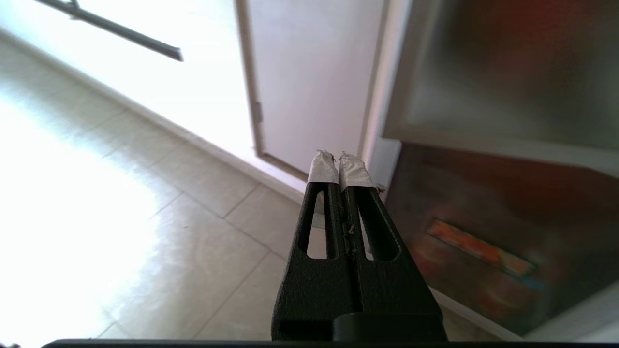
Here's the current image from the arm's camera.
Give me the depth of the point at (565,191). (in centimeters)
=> I'd say 60.5cm.
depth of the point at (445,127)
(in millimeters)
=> I'd say 457mm.
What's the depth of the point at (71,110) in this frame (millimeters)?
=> 2078mm from the camera.
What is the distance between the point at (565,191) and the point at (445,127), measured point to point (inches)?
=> It's about 13.9in.
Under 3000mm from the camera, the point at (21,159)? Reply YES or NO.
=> YES
